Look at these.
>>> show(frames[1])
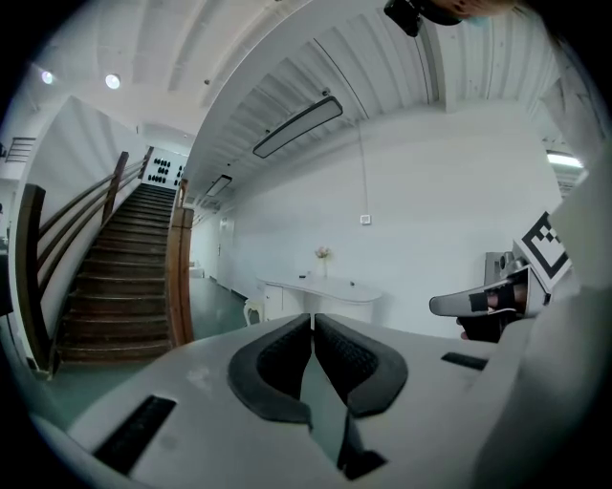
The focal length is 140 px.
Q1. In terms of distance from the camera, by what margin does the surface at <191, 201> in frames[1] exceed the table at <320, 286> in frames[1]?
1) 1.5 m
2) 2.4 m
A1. 2

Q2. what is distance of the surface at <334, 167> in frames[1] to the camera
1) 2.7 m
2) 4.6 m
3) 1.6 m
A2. 3

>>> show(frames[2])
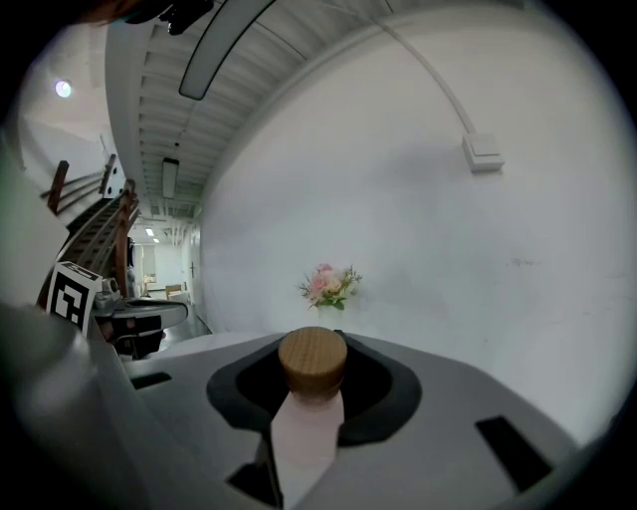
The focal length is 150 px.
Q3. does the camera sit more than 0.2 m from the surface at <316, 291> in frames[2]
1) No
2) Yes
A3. 2

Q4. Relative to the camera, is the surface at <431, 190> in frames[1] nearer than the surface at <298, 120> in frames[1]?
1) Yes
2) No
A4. 1

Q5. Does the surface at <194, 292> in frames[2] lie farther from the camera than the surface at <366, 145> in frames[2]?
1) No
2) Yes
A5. 2

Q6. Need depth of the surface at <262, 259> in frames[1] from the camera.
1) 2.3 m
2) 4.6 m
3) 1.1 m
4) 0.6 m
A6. 1

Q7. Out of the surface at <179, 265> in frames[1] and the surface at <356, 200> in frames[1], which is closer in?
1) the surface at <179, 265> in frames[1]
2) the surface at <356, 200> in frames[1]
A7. 1

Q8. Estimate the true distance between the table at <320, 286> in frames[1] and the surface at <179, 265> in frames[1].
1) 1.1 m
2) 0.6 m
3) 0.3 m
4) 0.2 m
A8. 1

